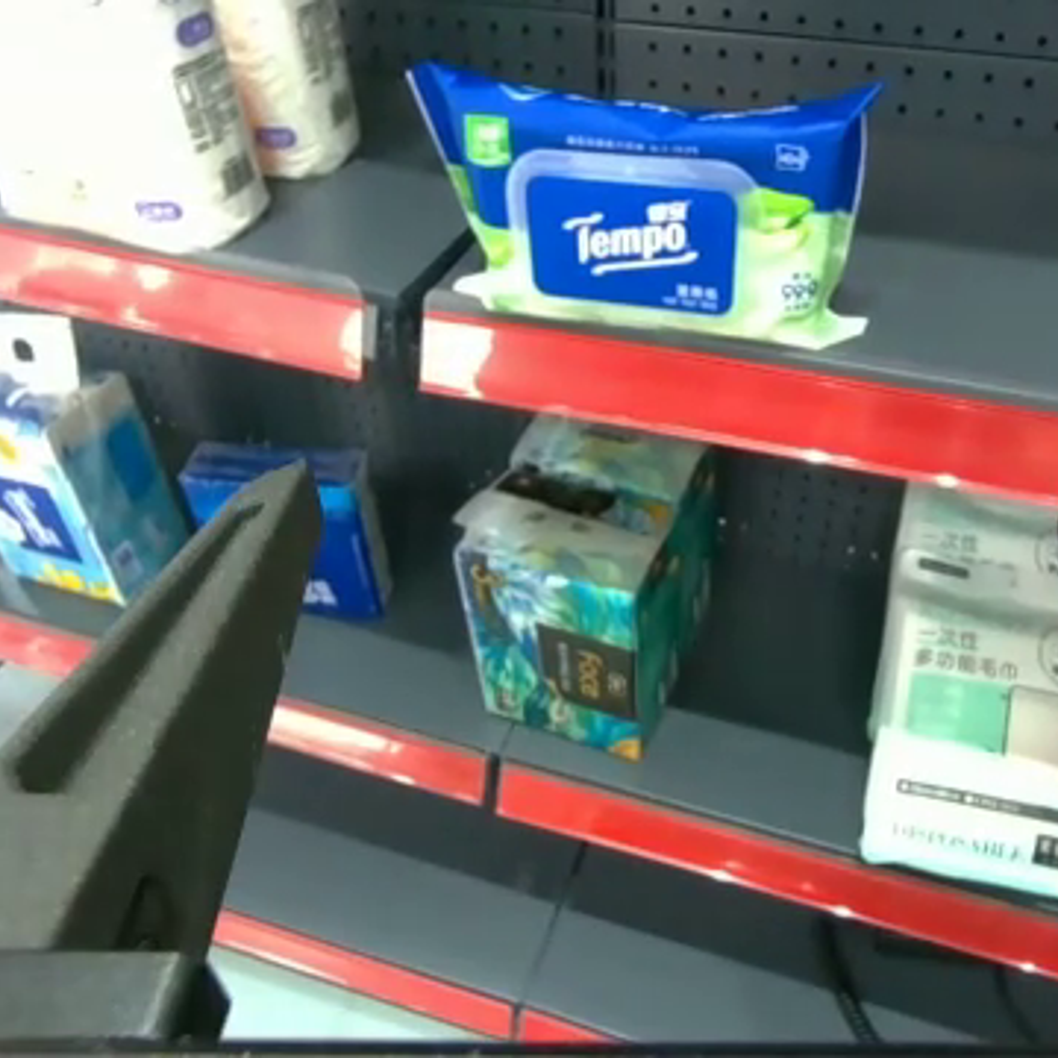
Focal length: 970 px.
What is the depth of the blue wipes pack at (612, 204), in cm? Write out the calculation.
True span ≈ 17.2 cm
Endpoints: (462, 197), (852, 217)
Apparent span = √((852 - 462)² + (217 - 197)²) = 391 px
Depth = focal length × true span / apparent span = 970 × 17.2 / 391 = 42.7 cm
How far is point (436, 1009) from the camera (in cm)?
95.8
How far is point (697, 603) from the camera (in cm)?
80.0
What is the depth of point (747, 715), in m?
0.771
